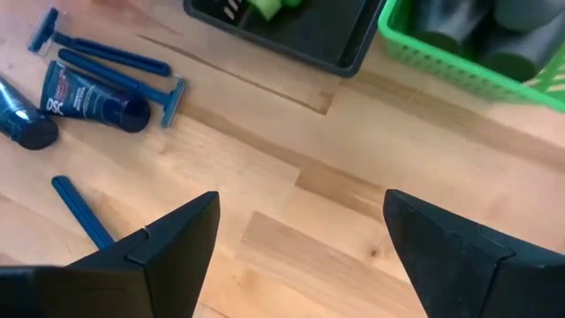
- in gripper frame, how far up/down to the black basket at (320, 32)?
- The up/down offset of the black basket at (320, 32) from the tool axis, in the end effector's frame, is 69 millimetres up.
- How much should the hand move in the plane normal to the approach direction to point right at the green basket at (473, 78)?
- To line the gripper up with the green basket at (473, 78) in its own frame, it should move 100 millimetres to the right and 42 millimetres up.
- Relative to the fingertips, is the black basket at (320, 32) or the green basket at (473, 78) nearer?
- My pick is the green basket.
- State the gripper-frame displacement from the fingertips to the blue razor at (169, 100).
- 97 millimetres to the left, 20 millimetres up and 128 millimetres forward, relative to the hand.
